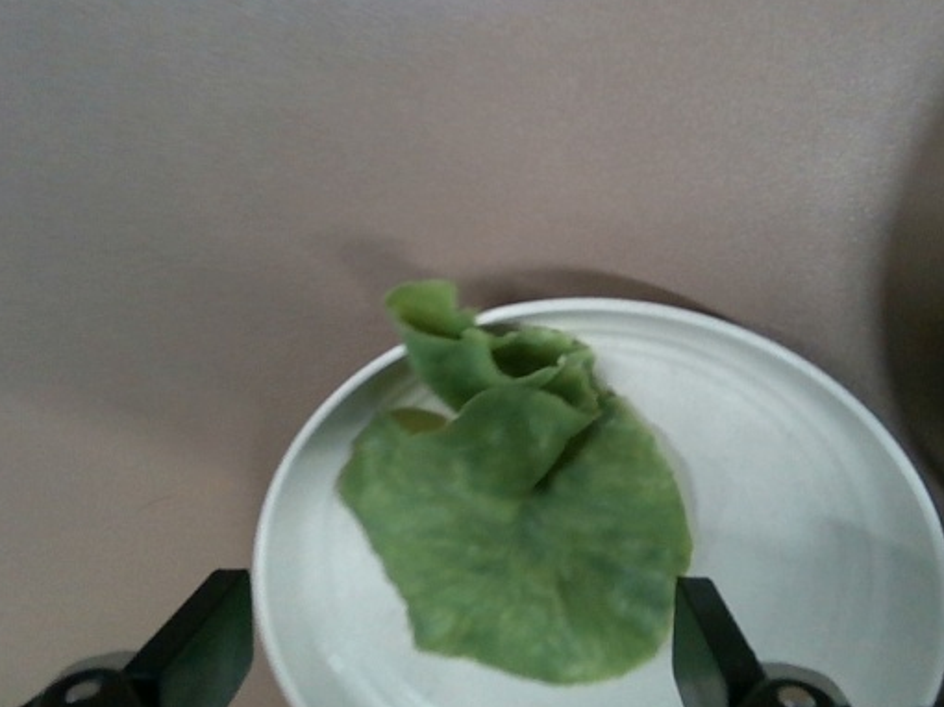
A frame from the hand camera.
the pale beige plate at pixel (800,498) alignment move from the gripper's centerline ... Right: 95 mm; up: 12 mm.
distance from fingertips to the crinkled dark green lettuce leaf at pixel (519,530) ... 50 mm.
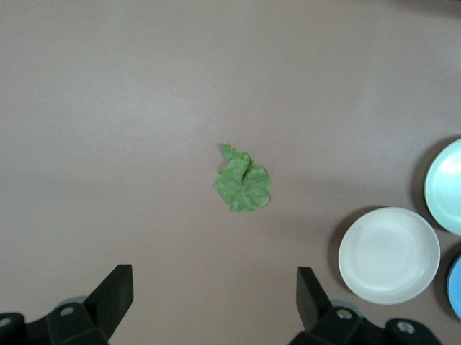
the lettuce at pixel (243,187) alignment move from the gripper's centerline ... Right: 30 mm; up: 3 mm.
